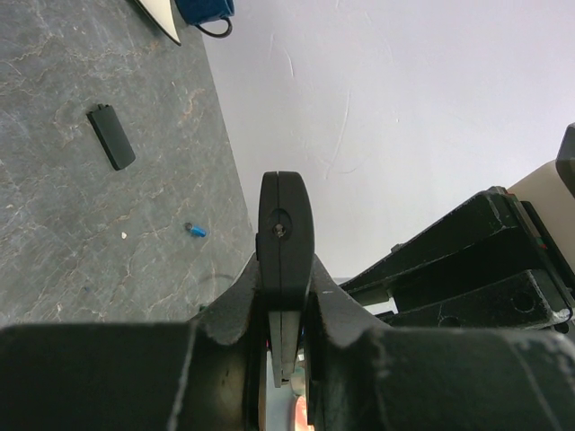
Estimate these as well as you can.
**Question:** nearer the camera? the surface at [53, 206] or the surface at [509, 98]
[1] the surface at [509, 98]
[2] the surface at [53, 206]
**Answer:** 2

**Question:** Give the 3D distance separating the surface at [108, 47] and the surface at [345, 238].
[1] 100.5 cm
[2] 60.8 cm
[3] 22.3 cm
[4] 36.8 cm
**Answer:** 2

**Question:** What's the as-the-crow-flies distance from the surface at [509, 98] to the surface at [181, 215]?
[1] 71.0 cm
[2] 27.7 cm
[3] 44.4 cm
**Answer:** 1

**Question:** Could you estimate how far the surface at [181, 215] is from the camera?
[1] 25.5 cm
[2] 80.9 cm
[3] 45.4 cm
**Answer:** 3

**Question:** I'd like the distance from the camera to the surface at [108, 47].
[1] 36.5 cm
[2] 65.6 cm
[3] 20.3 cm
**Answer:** 1

